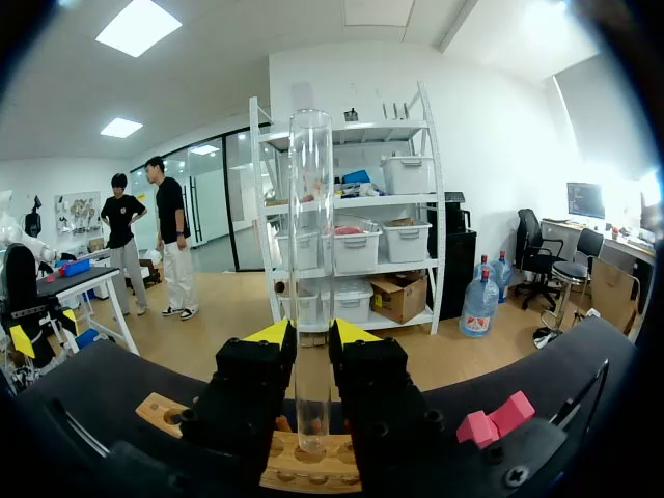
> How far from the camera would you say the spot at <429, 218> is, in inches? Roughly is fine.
The spot at <429, 218> sits about 64in away.
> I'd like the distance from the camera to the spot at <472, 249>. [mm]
Looks like 1362mm.
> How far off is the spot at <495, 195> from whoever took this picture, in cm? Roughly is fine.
Its depth is about 149cm.
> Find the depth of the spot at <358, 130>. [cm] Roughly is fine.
Around 127cm.
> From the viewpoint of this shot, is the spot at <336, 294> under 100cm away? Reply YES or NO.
NO.
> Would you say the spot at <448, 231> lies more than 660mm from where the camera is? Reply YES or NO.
YES.
